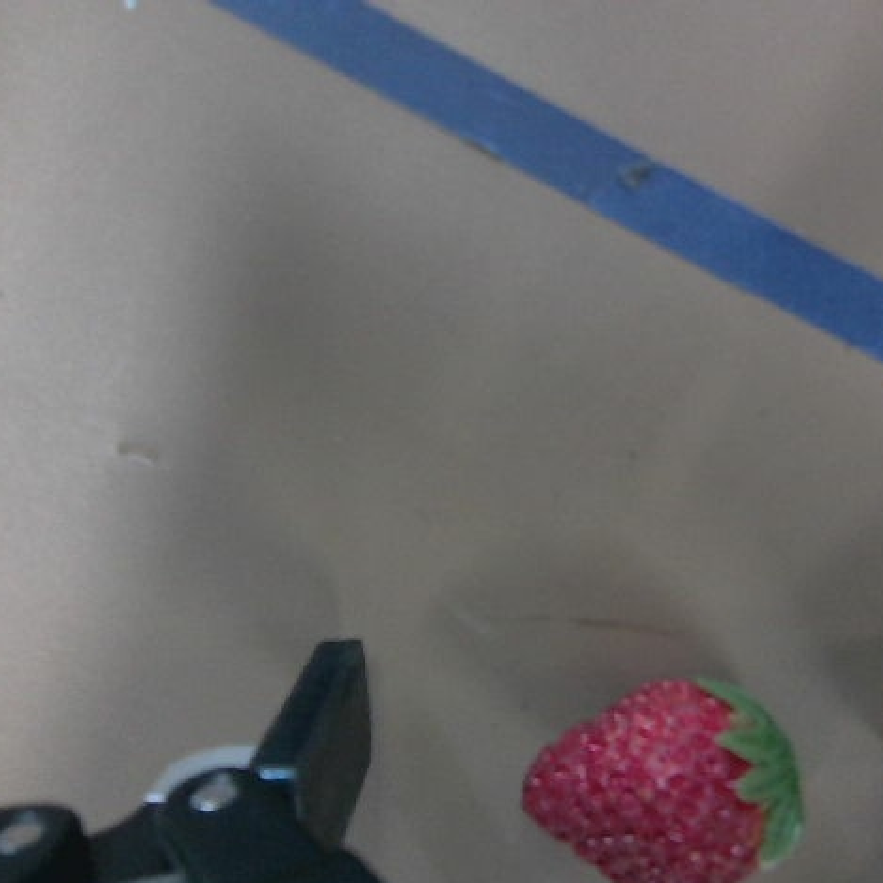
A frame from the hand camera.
<question>How far off is the strawberry from whoever took this picture?</question>
<answer>approximately 12.5 cm</answer>
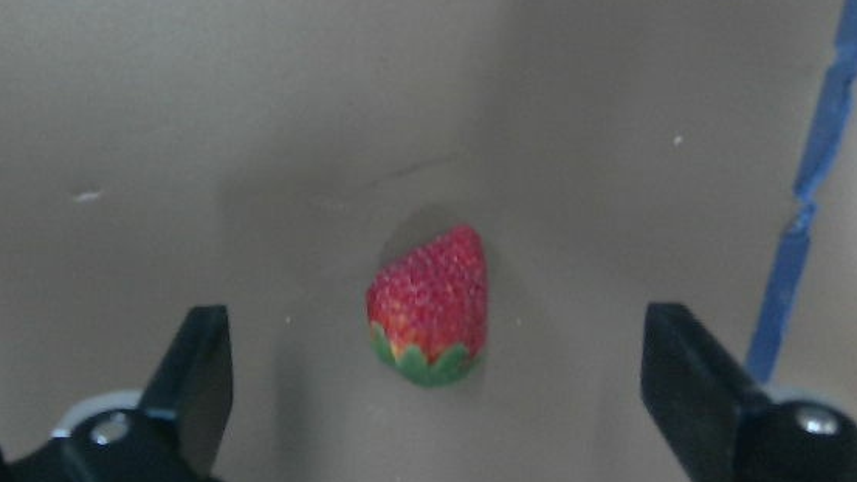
<question>How far off is the strawberry from whoever took this picture?</question>
<answer>approximately 17.1 cm</answer>
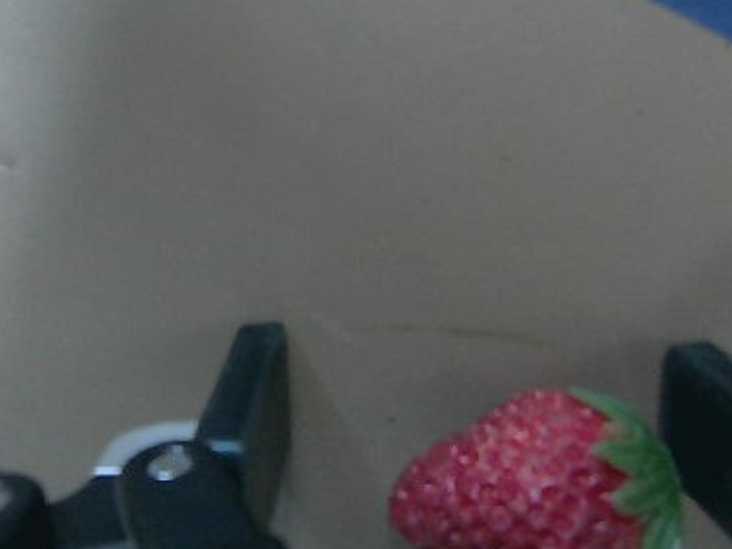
<question>How far off is the strawberry from whoever took this picture?</question>
<answer>approximately 12.1 cm</answer>
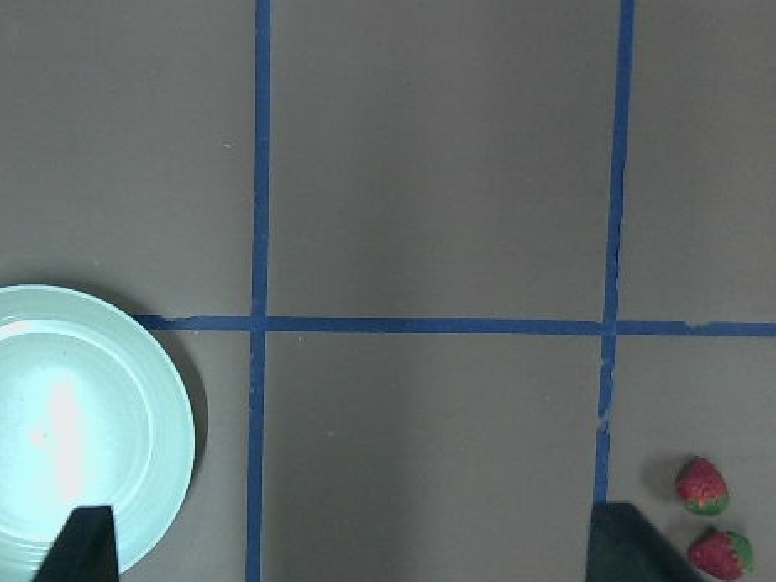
<question>How far off is the strawberry at 701,485 from whoever took this picture?</question>
<answer>approximately 51.9 cm</answer>
